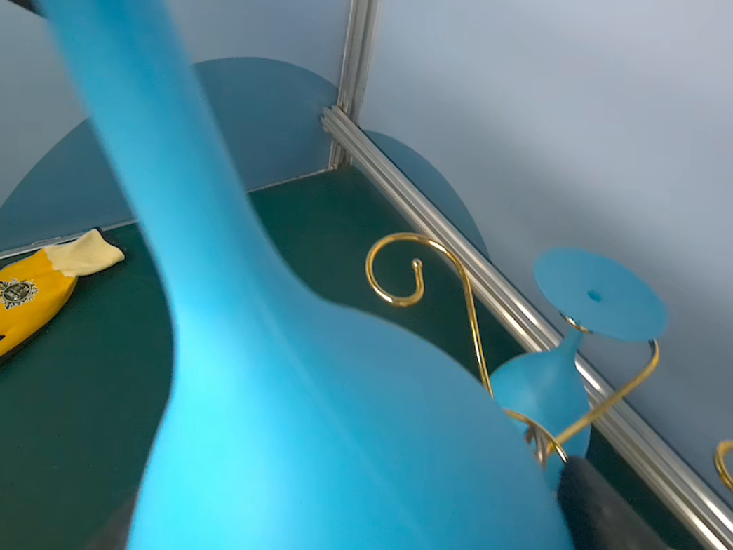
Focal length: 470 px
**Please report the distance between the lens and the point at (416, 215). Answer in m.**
0.743 metres.

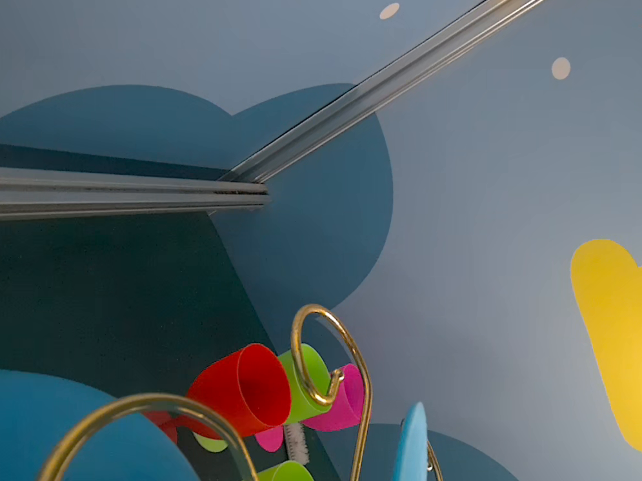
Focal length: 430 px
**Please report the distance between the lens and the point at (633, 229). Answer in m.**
0.611 metres.

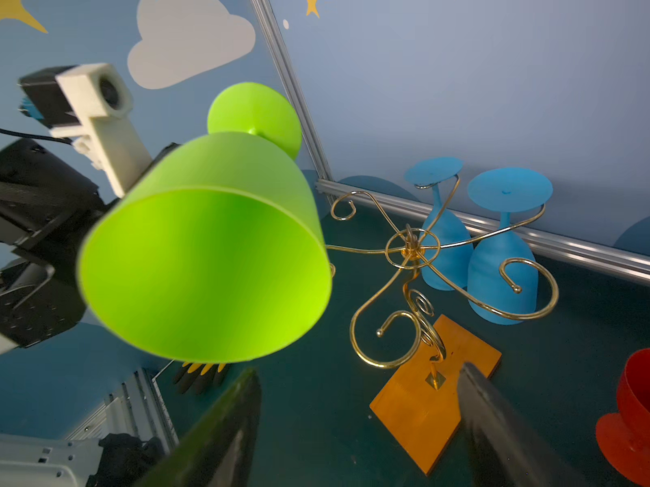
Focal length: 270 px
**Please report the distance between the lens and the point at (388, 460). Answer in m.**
0.438 metres.

